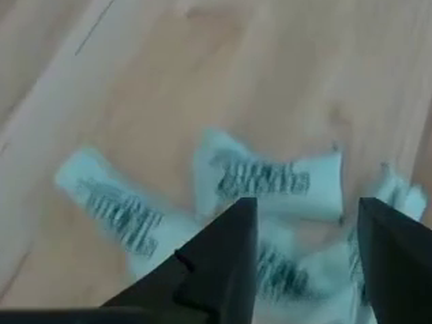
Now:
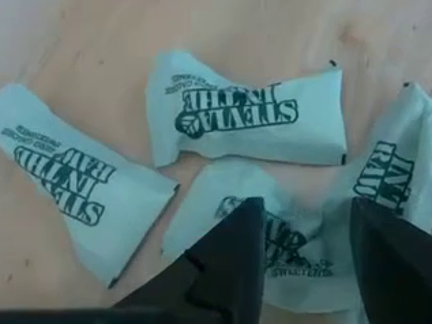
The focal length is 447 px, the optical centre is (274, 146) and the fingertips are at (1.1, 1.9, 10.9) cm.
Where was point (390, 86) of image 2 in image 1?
[368, 159]
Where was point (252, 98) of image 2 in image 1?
[276, 171]
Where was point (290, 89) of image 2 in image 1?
[305, 165]
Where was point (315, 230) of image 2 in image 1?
[318, 271]
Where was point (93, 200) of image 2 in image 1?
[149, 237]
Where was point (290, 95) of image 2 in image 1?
[305, 170]
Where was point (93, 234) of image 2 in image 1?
[146, 265]
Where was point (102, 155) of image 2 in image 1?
[155, 204]
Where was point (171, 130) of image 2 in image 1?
[213, 190]
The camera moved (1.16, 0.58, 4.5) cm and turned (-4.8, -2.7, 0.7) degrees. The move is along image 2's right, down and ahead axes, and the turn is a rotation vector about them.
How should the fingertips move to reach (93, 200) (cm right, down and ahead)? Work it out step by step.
In image 1: (149, 237)
Lens distortion: small
Corrected for the turn = (149, 237) rotated by (4.8, 2.7, -0.7) degrees = (174, 199)
Shift in x = 174 - 93 = 81 px
Pixels from centre = 174 - 274 = -100 px
Depth = (focal length · move right - pixels from centre · move ahead) / shift = (447 · 1.16 - (-100) · 4.5) / 81 = (518.52 - (-450)) / 81 = 968.52 / 81 = 12.0 cm
Right of the camera = (x - centre x) · depth / focal length = (93 - 274) · 12.0 / 447 = -4.9 cm
Down from the camera = (y - centre y) · depth / focal length = (200 - 146) · 12.0 / 447 = 1.4 cm
Offset = (right, down, depth) - fingertips = (-4.9, 1.4, 12.0) - (1.1, 1.9, 10.9) = (-6.0, -0.5, 1.1) cm
Would closing now pinch that exact spot? no
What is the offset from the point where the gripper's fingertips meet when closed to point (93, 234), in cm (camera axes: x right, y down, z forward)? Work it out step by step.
In image 1: (146, 265)
Lens distortion: small
Corrected for the turn = (146, 265) rotated by (4.8, 2.7, -0.7) degrees = (172, 226)
Shift in x = 172 - 93 = 79 px
Pixels from centre = 172 - 274 = -102 px
Depth = (focal length · move right - pixels from centre · move ahead) / shift = (447 · 1.16 - (-102) · 4.5) / 79 = (518.52 - (-459)) / 79 = 977.52 / 79 = 12.4 cm
Right of the camera = (x - centre x) · depth / focal length = (93 - 274) · 12.4 / 447 = -5.0 cm
Down from the camera = (y - centre y) · depth / focal length = (234 - 146) · 12.4 / 447 = 2.4 cm
Offset = (right, down, depth) - fingertips = (-5.0, 2.4, 12.4) - (1.1, 1.9, 10.9) = (-6.1, 0.5, 1.5) cm
Would closing now pinch that exact spot? no
